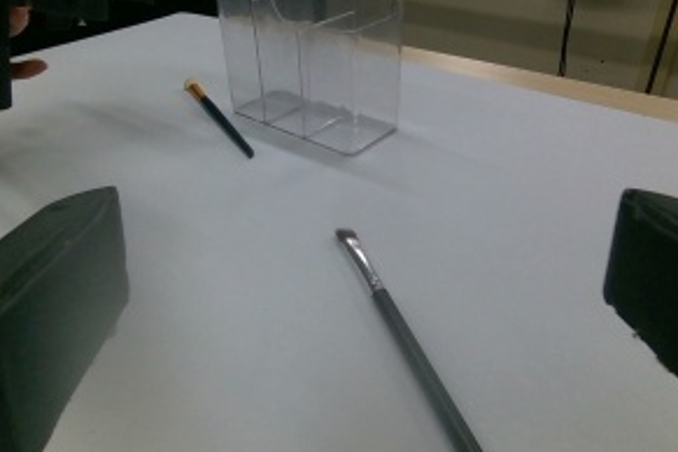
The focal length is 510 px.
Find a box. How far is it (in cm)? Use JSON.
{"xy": [311, 26], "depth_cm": 30.9}
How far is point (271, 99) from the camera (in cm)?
36.7
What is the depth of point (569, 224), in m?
0.262
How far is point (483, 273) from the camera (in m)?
0.235
